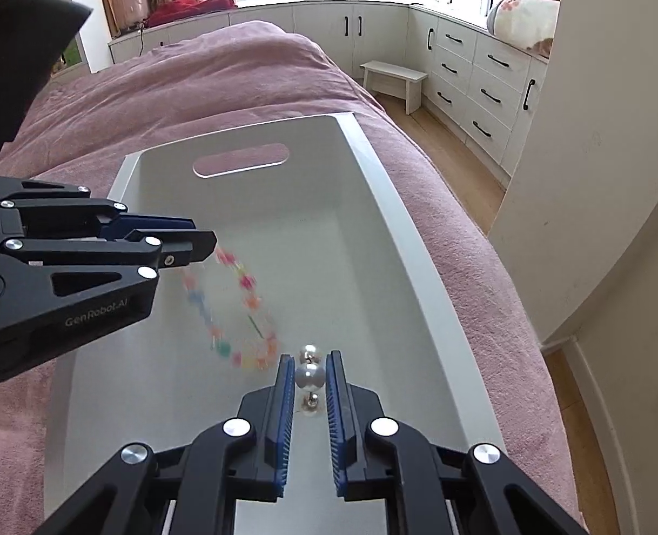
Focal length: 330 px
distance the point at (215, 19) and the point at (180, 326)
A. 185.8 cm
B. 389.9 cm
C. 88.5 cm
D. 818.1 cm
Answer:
A
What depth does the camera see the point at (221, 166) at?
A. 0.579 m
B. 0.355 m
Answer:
B
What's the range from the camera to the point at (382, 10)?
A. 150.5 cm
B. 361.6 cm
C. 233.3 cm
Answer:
A
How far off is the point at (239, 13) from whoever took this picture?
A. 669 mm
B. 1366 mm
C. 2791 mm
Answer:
B
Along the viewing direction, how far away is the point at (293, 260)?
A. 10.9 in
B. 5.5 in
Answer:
A
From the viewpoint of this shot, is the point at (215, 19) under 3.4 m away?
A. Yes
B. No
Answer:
A
